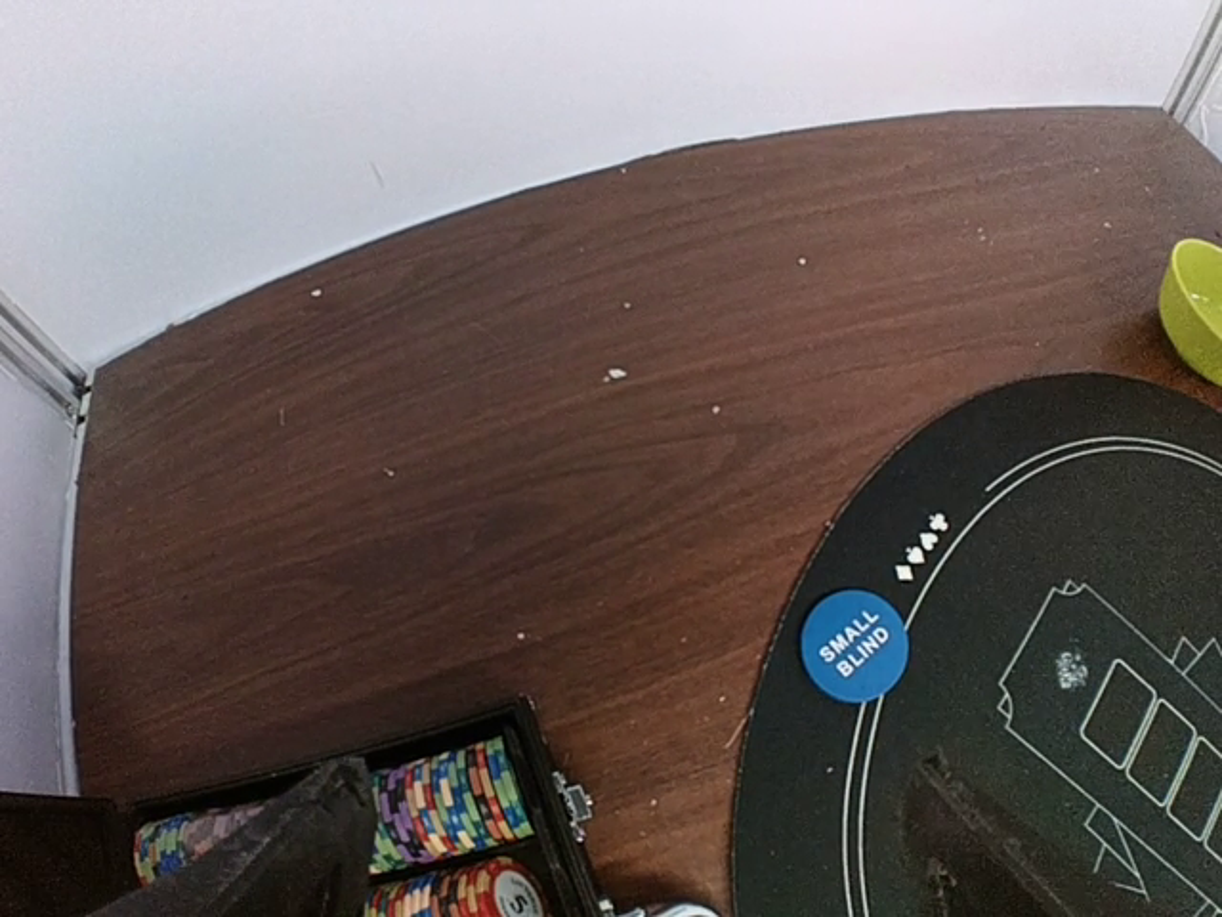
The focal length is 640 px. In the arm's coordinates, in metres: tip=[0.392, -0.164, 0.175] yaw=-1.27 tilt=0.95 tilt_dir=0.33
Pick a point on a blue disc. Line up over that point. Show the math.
Blue disc: pixel (854, 639)
Spot straight below the gripper: (657, 807)
Error right in the image ≈ 0.086 m
Error up in the image ≈ 0.067 m
Image right, in the arm's axes = (cos(yaw), sin(yaw)) = (cos(-1.27), sin(-1.27)) = (0.296, -0.955)
Image up, in the arm's axes = (-sin(yaw), cos(yaw)) = (0.955, 0.296)
Move = error right * image right + error up * image up = 0.086 * (0.296, -0.955) + 0.067 * (0.955, 0.296) = (0.089, -0.062) m
Goal = tip + move = (0.392, -0.164) + (0.089, -0.062) = (0.481, -0.226) m
Distance to move = sqrt(0.089^2 + (-0.062)^2) = 0.108 m
Lined up already (within 0.02 m)? 0.108 >= 0.02, so no
